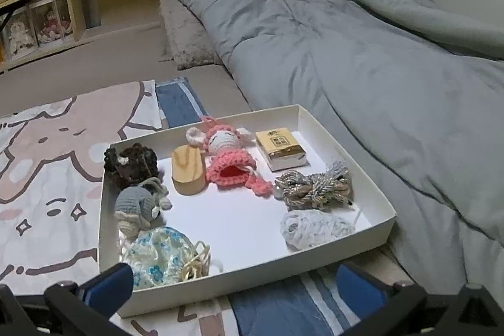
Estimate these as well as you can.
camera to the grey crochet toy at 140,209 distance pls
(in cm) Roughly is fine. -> That's 36 centimetres.
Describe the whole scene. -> A shallow white box holding crochet toys, a wooden piece, a floral pouch, a small gold and white item and some bundled cord sits on patterned fabric. Grey bedding lies to the right, and shelves with small items show at the top left. Two gripper fingers reach in from the bottom of the view.
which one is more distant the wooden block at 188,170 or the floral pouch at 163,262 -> I think the wooden block.
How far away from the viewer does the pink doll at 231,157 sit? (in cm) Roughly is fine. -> Roughly 41 centimetres.
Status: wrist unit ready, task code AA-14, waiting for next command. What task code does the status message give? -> The task code is AA-14.
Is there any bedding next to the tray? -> Yes, there is a grey cover beside it.
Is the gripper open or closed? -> The gripper is open, with its two fingers wide apart.
